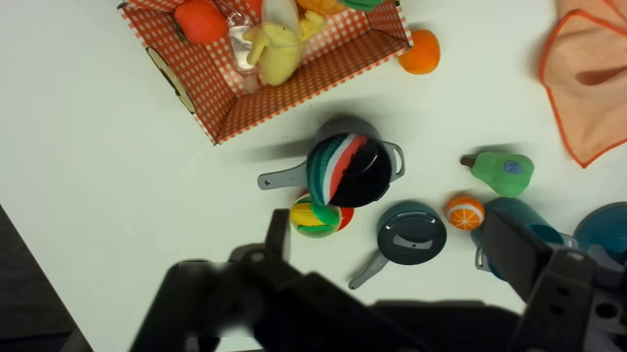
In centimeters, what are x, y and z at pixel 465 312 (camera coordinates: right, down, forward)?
(3.9, 3.5, 9.3)

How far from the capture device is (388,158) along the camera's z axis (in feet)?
1.559

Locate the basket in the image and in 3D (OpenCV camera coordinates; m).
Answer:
(306, 80), at (-0.011, -0.119, 0.442)

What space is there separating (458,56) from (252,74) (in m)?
0.278

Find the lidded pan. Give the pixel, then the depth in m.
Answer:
(412,228), 0.577 m

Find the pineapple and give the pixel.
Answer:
(321, 6)

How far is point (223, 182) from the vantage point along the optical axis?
1.888ft

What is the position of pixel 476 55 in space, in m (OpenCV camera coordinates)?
(0.216, -0.164, 0.483)

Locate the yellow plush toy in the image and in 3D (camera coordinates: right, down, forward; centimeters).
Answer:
[279,61], at (-4.3, -13.7, 42.4)

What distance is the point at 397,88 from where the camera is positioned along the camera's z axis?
504 millimetres

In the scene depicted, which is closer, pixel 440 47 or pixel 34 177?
pixel 440 47

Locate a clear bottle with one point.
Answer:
(240, 47)

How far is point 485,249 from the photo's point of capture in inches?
6.26

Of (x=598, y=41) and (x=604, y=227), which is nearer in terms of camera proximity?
(x=598, y=41)

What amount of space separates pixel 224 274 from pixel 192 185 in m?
0.494

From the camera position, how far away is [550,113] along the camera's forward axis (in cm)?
52.2

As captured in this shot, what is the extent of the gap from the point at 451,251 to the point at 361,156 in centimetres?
27.3

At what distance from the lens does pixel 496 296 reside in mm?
699

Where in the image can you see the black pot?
(370, 176)

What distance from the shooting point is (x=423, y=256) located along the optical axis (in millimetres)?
600

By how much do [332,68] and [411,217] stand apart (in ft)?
0.894

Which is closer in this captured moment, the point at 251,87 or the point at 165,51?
the point at 165,51

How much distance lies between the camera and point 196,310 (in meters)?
0.091
